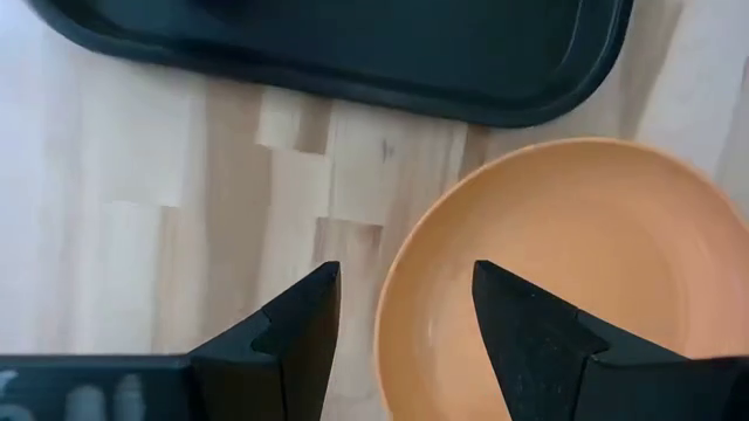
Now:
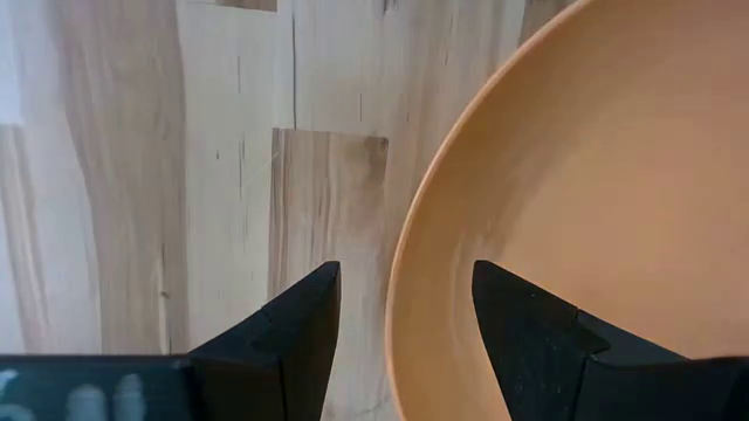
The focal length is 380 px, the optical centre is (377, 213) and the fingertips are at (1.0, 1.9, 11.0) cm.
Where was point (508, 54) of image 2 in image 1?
[451, 186]
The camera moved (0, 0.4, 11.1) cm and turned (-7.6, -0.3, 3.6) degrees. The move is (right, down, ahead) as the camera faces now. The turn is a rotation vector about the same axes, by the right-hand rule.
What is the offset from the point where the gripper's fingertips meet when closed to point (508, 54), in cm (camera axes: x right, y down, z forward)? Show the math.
Same point in image 1: (451, 186)
Lens distortion: small
Corrected for the turn = (451, 186) rotated by (7.6, 0.3, -3.6) degrees = (451, 130)
Shift in y = 130 - 54 = 76 px
Pixels from centre = 130 - 213 = -83 px
Depth = (focal length * move down - pixels from centre * move ahead) / shift = (380 * 0.4 - (-83) * 11.1) / 76 = (152 - (-921.3)) / 76 = 1073.3 / 76 = 14.1 cm
Right of the camera = (x - centre x) * depth / focal length = (508 - 377) * 14.1 / 380 = 4.9 cm
Down from the camera = (y - centre y) * depth / focal length = (54 - 213) * 14.1 / 380 = -5.9 cm
Offset = (right, down, depth) - fingertips = (4.9, -5.9, 14.1) - (1.0, 1.9, 11.0) = (3.9, -7.8, 3.1) cm
If I closed now, would that point be between the fingertips? no
